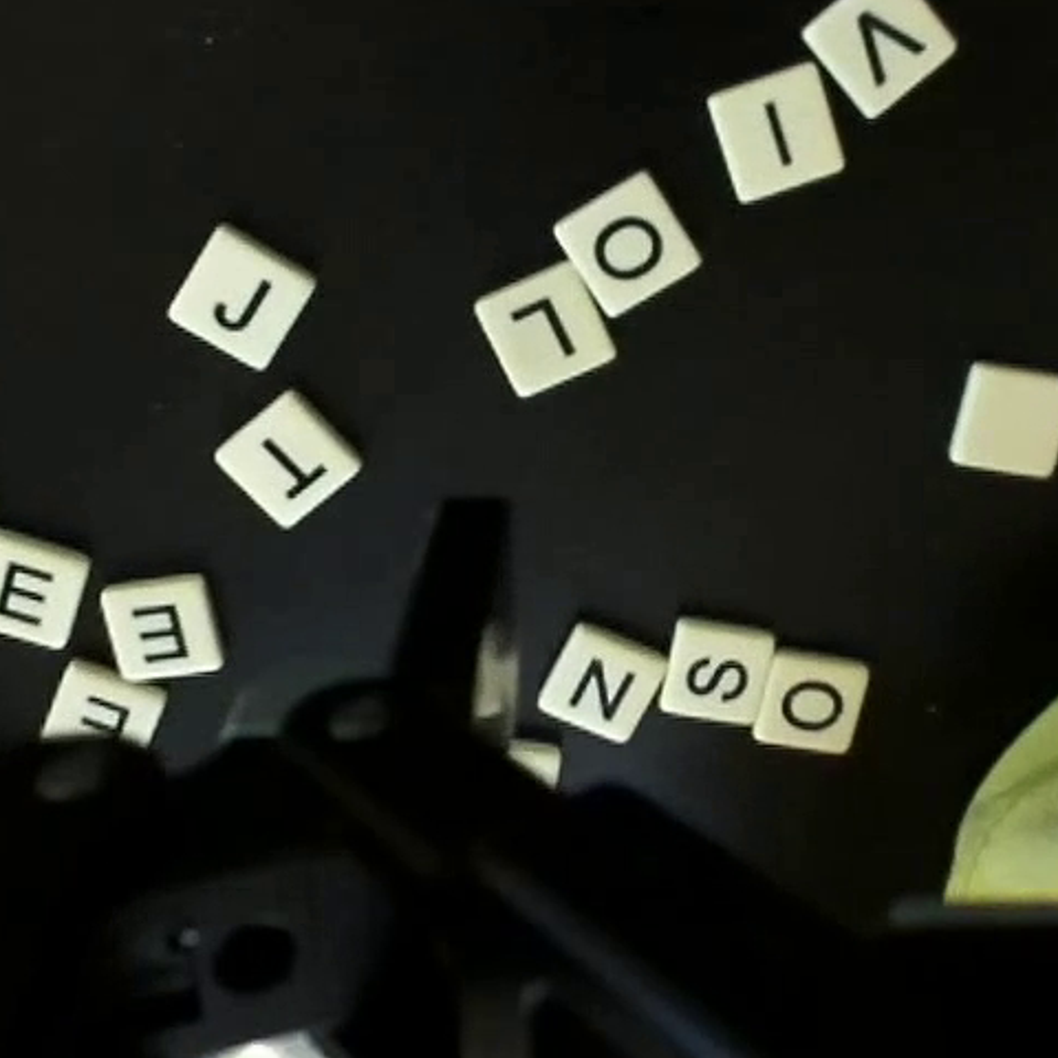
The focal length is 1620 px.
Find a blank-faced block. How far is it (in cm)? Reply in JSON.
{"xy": [1015, 417], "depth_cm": 28.9}
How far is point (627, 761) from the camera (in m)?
0.312
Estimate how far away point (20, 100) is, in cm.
26.4
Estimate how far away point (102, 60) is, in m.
0.262
